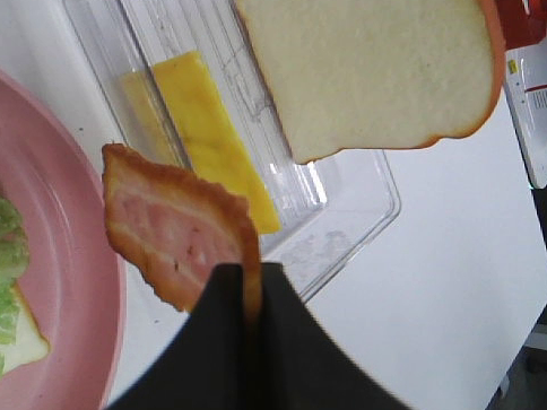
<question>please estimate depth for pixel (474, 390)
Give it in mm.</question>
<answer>507</answer>
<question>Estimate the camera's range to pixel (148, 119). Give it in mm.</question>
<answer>240</answer>
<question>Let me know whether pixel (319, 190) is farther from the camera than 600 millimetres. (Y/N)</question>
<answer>N.</answer>
